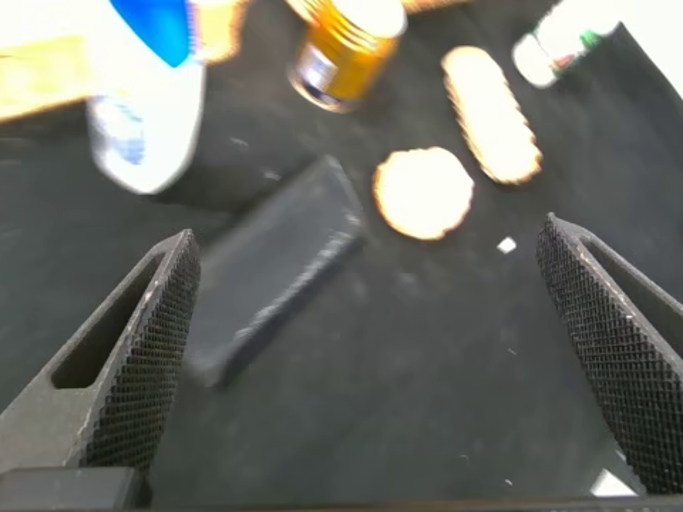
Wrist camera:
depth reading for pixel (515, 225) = 46 cm
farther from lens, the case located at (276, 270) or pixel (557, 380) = Pixel (557, 380)
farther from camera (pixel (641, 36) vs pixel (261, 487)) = Pixel (641, 36)
